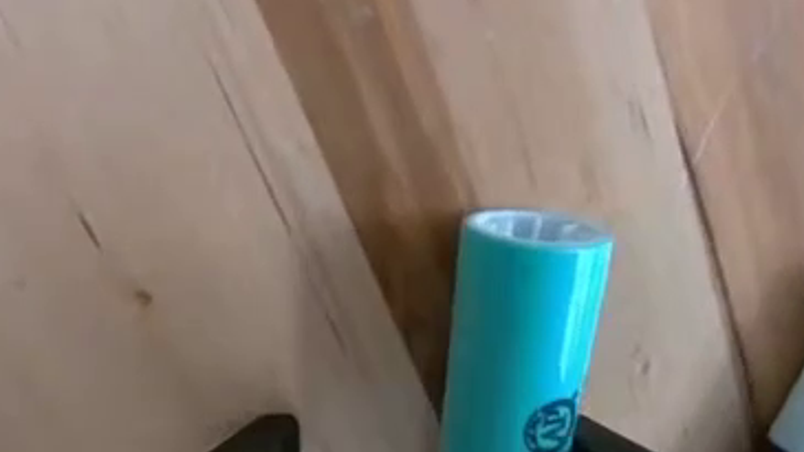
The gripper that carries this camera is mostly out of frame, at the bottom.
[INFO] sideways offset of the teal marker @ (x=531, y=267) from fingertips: Right: 0.8 cm.
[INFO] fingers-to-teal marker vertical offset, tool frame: Up: 3.5 cm.
